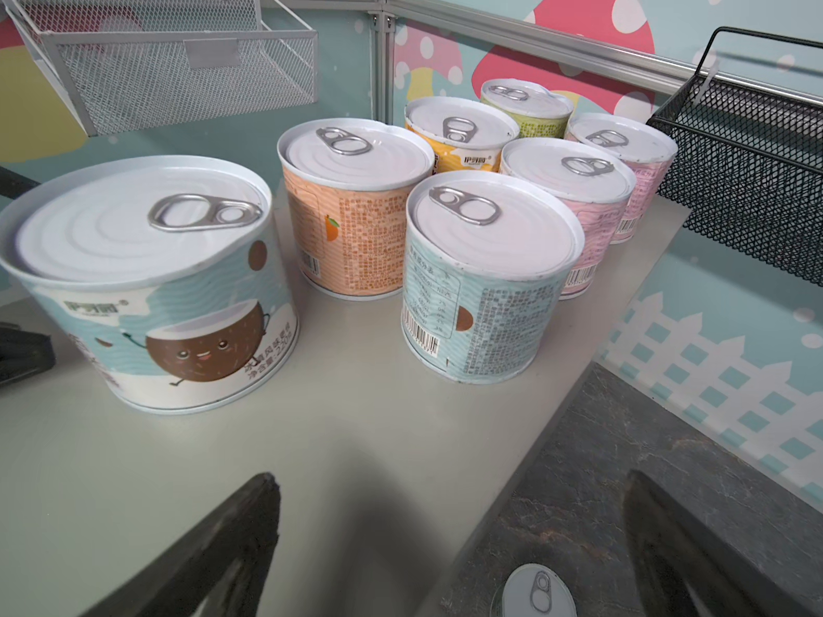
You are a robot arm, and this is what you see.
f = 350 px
Pointing the fingers straight at the silver pull-tab lid at <449, 198> calls for a shift of 2 millimeters right and 54 millimeters up.
From the hand's current position, the can lid at <574, 170> is to the right.
Aligning the fingers with the can lid at <574, 170>, as seen in the wrist camera, takes a vertical move of 59 millimeters up.
